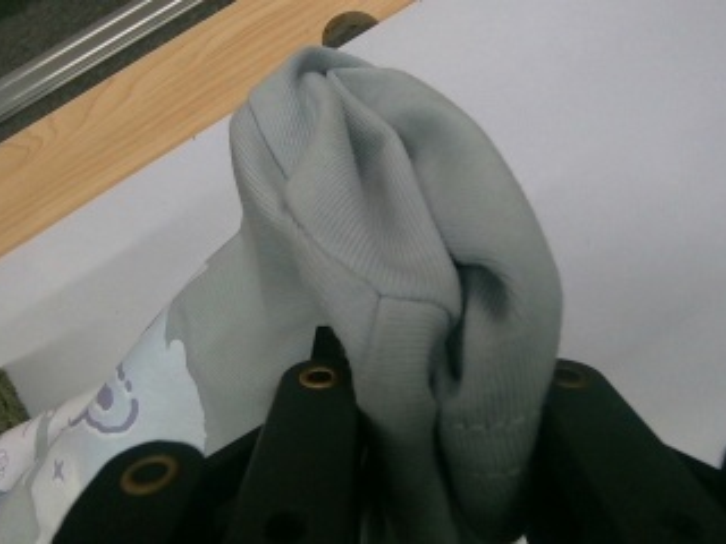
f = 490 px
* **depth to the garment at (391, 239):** 7.5 cm.
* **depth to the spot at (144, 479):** 6.2 cm.
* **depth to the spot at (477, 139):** 7.7 cm.
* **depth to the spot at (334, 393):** 7.5 cm.
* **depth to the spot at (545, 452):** 6.7 cm.
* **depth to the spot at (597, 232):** 33.1 cm.
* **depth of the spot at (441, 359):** 7.4 cm.
